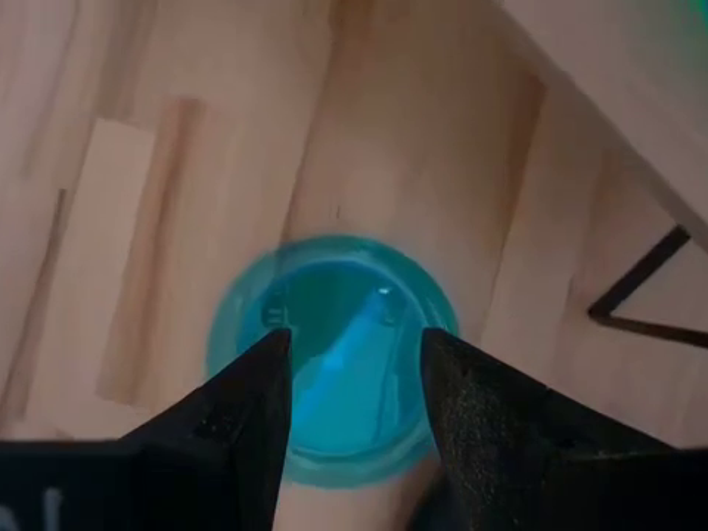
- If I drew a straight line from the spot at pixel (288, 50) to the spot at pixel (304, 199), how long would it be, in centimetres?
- About 10 cm, straight-line.
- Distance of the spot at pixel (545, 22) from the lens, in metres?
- 0.17 m or so.
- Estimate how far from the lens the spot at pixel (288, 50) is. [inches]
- 12 in.
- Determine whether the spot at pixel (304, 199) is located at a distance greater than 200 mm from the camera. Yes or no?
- Yes.
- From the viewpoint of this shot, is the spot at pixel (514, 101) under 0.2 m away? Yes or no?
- No.
